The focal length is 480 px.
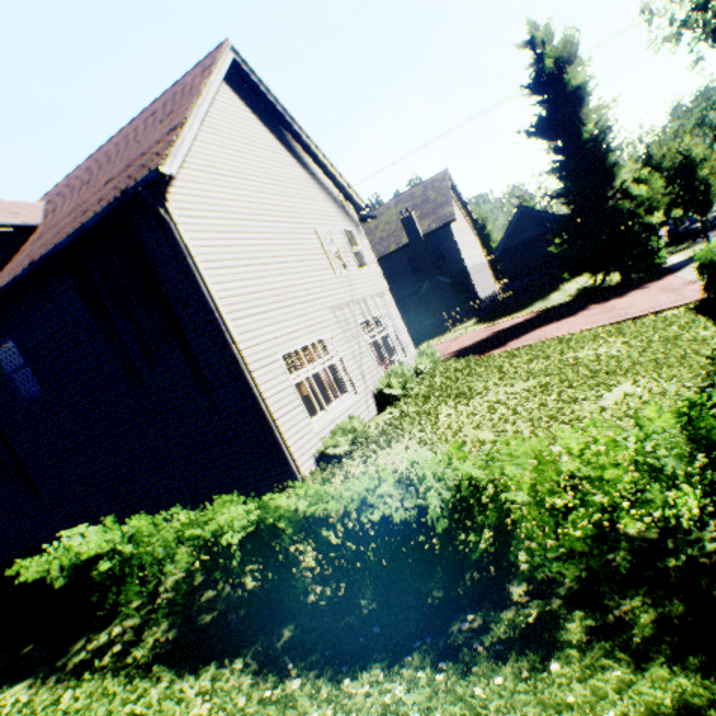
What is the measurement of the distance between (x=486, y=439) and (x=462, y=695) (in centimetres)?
634

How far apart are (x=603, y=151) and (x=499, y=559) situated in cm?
2544

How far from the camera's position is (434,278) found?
36.1 m

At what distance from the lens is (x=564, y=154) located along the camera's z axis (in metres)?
27.7

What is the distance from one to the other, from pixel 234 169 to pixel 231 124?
1.65 meters

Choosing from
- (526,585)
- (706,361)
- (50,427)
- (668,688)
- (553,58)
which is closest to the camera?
(668,688)

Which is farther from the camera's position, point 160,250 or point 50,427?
point 50,427

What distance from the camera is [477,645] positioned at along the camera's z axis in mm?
4413

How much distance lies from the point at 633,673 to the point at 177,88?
665 inches

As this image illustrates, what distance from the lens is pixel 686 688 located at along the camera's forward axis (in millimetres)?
3212

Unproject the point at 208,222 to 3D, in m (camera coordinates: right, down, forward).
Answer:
(-3.27, -2.98, 11.36)

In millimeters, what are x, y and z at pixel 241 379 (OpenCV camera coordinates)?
(-2473, 497, 10730)

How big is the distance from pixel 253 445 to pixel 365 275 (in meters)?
9.10

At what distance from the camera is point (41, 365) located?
513 inches

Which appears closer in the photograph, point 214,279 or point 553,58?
point 214,279

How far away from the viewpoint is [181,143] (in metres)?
10.9

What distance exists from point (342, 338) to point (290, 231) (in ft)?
11.2

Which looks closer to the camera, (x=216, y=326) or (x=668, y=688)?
(x=668, y=688)

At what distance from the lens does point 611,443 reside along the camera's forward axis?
5119mm

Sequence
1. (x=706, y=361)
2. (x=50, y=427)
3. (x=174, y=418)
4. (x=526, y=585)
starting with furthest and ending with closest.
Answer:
(x=50, y=427) → (x=174, y=418) → (x=706, y=361) → (x=526, y=585)

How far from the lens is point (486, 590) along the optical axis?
16.7 feet

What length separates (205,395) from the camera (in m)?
11.2

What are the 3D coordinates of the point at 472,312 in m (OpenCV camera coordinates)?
(8.79, -3.33, 36.21)
